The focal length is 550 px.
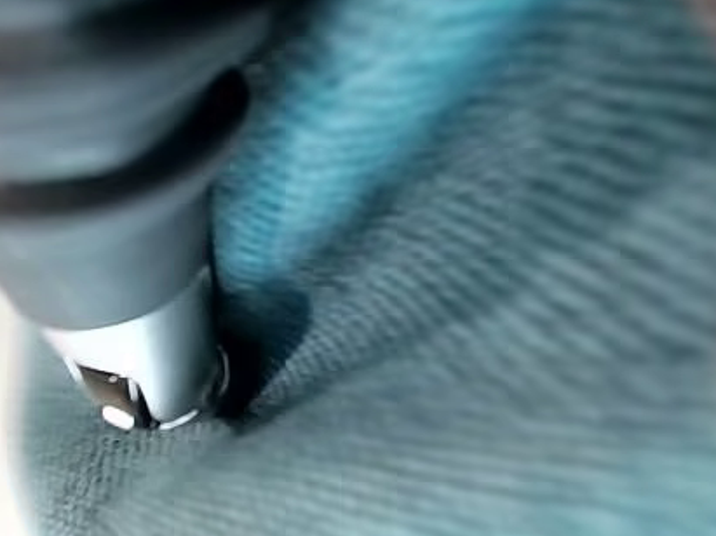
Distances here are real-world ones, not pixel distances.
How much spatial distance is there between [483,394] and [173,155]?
0.162 ft

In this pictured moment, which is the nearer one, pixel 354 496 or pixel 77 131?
pixel 77 131

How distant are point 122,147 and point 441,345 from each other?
0.162 ft

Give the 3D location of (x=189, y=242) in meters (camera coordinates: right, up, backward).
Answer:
(-0.022, 0.003, -0.069)

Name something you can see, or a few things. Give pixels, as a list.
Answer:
- cushion [479, 335]

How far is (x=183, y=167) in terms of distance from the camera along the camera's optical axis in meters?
0.059

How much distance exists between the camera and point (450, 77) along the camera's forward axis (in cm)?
6.7

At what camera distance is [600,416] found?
0.222 ft

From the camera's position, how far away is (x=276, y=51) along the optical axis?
0.228 ft

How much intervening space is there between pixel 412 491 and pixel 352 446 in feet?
0.033

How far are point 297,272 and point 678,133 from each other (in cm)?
4.8

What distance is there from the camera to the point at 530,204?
0.232 feet

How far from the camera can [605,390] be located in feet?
0.219

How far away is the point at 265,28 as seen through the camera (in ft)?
0.217

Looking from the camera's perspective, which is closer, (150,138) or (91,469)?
(150,138)

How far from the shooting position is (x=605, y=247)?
6.6 cm

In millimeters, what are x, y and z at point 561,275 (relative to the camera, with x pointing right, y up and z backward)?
(23, -1, -68)
